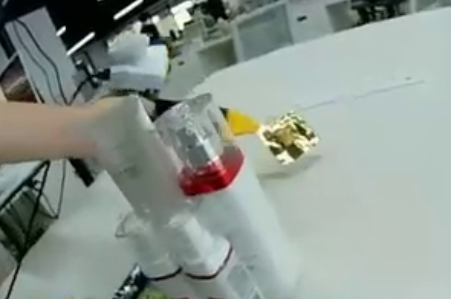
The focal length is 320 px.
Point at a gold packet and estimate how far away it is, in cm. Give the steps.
Location: (286, 139)
Edge pixels: (275, 118), (301, 157)
Size in pixels = √((301 - 275)² + (157 - 118)²) = 47 px
Actual size ≈ 6.1 cm
Distance from the camera = focal length × actual size / size in pixels = 320 × 6.1 / 47 = 41.5 cm
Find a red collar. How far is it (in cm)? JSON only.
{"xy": [214, 176], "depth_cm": 18.7}
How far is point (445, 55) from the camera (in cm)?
50.0
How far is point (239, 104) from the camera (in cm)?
74.6
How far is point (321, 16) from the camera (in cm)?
216.7
